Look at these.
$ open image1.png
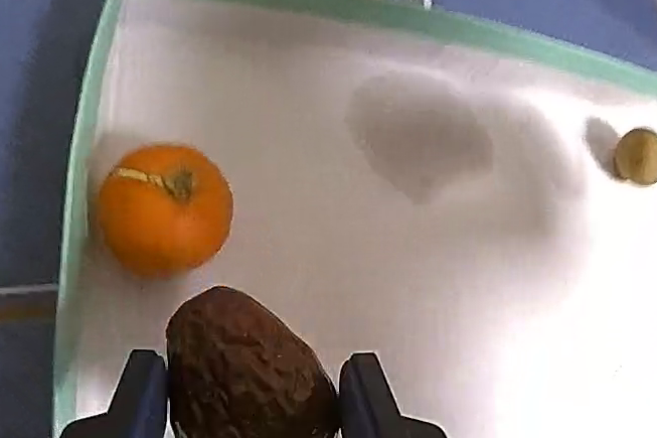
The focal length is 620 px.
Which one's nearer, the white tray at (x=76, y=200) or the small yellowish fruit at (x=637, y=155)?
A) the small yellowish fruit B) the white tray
B) the white tray
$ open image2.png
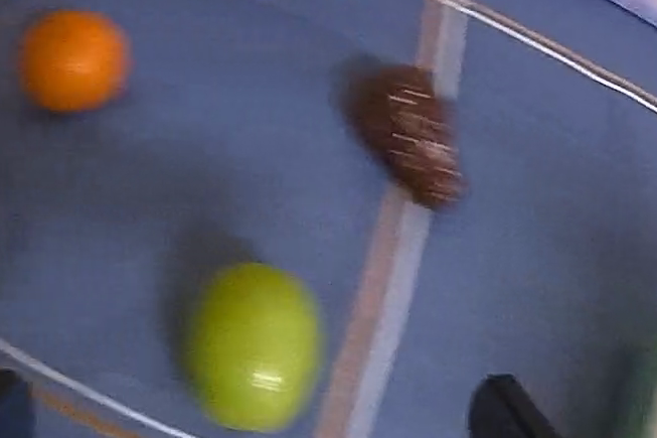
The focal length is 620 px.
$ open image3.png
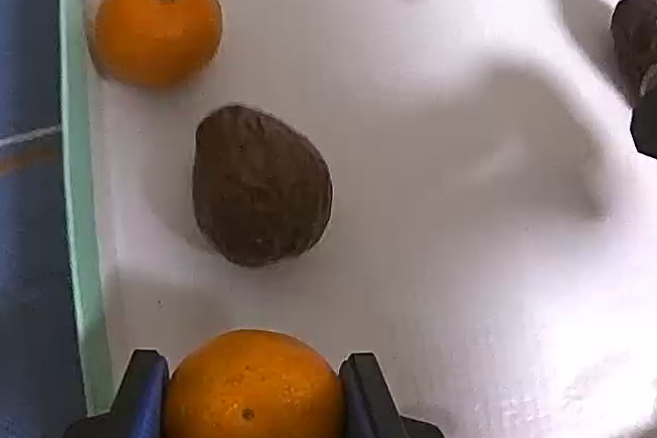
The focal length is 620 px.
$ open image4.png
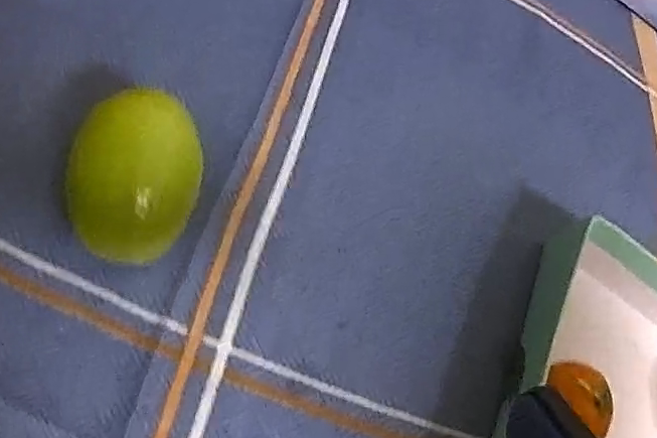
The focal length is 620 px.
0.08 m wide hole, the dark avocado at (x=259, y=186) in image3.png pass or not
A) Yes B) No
A) Yes
